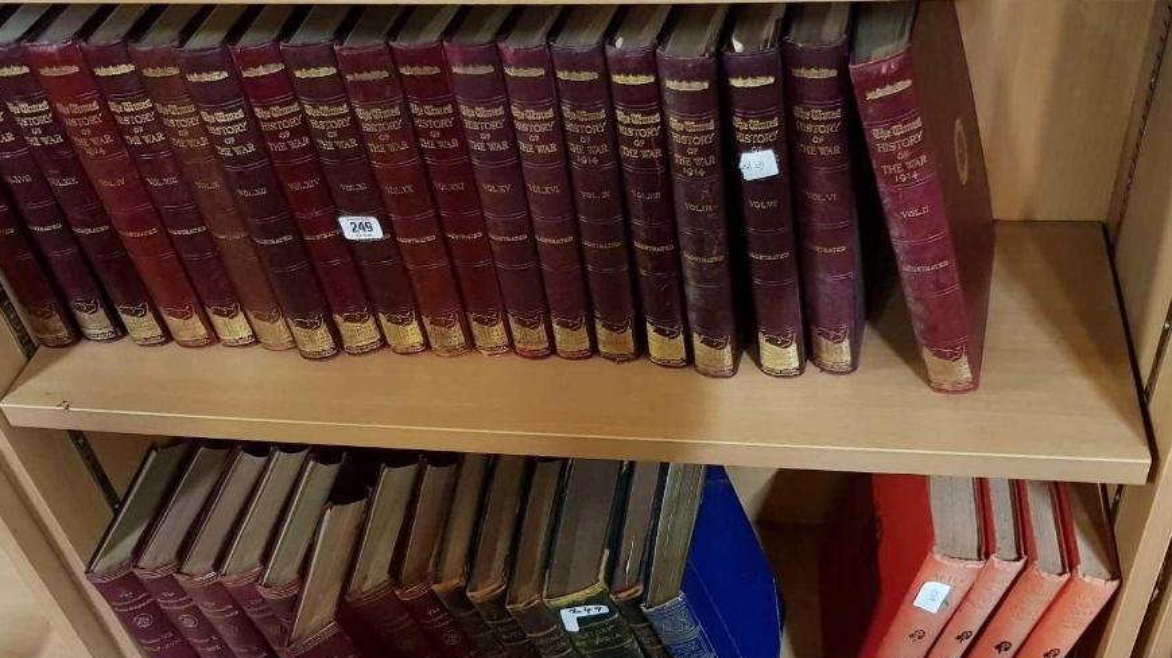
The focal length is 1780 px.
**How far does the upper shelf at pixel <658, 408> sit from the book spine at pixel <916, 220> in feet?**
1.0

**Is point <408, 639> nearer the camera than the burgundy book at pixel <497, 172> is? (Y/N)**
N

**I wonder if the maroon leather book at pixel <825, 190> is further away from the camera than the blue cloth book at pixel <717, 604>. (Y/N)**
N

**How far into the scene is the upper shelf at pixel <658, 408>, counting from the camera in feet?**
5.2

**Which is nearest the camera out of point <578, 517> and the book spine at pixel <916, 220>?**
book spine at pixel <916, 220>

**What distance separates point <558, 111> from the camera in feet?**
4.7

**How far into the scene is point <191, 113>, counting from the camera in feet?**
4.9

